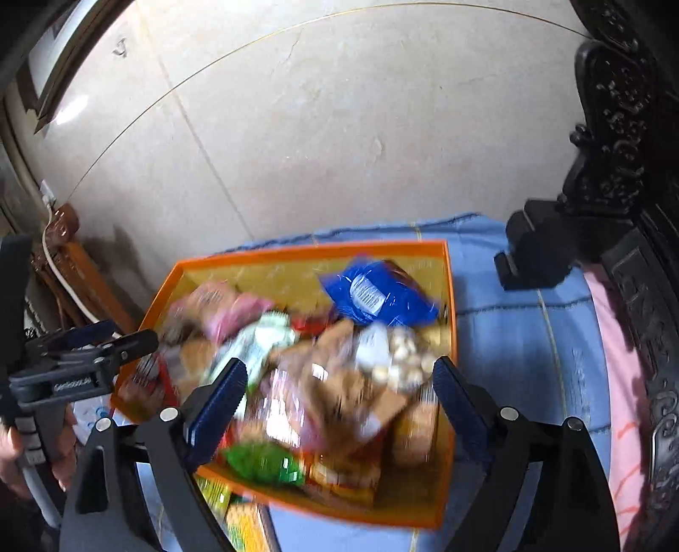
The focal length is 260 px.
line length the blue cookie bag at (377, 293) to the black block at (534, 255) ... 19.4 cm
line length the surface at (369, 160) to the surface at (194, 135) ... 24.5 cm
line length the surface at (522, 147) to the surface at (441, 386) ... 30.1 cm
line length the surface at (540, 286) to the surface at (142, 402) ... 49.0 cm
